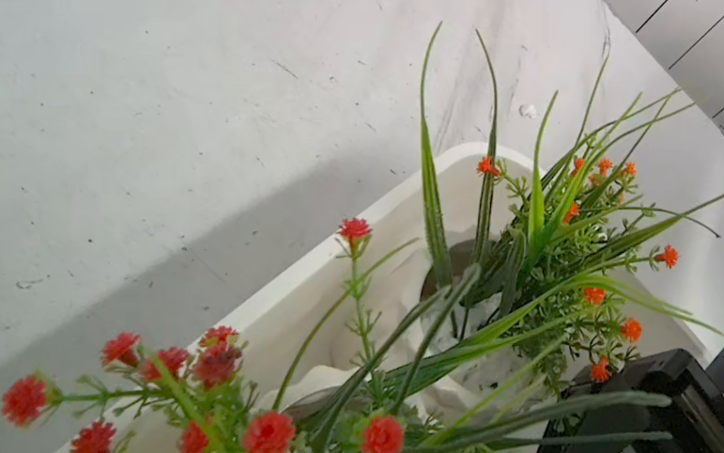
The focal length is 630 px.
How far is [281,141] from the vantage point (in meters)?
0.391

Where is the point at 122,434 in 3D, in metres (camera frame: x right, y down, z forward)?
(-0.052, 0.045, 0.192)

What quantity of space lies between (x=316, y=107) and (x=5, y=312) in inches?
6.78

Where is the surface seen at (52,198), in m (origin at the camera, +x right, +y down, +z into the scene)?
(-0.122, -0.015, 0.333)

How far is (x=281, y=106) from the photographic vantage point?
402mm

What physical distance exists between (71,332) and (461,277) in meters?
0.152

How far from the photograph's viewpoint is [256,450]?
15.2 cm

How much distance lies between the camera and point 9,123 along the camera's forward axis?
1.118 feet

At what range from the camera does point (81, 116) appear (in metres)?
0.355

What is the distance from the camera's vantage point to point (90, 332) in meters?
0.315

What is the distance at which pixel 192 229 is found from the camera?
0.349 m

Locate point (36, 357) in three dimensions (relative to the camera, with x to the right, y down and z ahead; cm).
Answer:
(-11.2, 4.2, 30.5)

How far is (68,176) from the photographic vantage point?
340mm

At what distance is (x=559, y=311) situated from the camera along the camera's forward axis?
23.7 centimetres

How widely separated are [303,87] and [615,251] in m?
0.238

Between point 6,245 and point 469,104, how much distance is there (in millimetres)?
271
